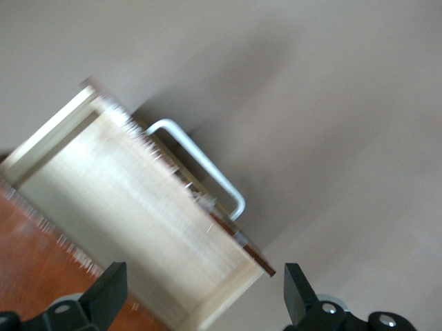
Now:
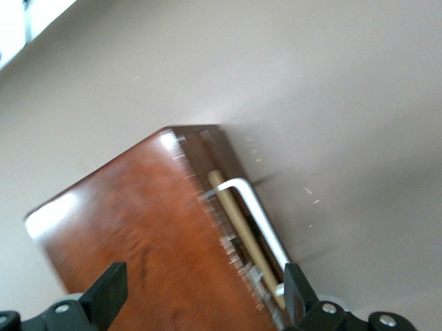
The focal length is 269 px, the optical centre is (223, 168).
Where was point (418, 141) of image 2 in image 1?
[250, 121]
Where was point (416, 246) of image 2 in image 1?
[275, 207]
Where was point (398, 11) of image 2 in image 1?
[203, 20]
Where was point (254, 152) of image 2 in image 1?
hidden
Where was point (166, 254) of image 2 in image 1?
[18, 292]
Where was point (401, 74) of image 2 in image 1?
[221, 69]
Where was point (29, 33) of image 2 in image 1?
out of view
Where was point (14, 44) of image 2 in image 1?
out of view
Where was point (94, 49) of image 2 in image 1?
out of view
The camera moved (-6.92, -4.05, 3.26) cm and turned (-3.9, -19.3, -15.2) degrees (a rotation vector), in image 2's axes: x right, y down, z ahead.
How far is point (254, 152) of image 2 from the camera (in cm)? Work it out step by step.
Match in image 1: hidden, so can't triangulate
Depth ~ 48.7 cm
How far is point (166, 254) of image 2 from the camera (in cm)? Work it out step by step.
Match in image 1: (18, 292)
Lens distortion: small
With the camera's turn undone = (18, 292) rotated by (3.9, 19.3, 15.2) degrees = (120, 215)
Disparity in x = 120 - 166 = -46 px
Pixels from centre = 120 - 223 = -103 px
Depth = (focal length * move right - pixels from centre * move ahead) / disparity = (269 * (-6.92) - (-103) * 3.26) / (-46) = (-1861.48 - (-335.78)) / (-46) = -1525.7 / (-46) = 33.2 cm
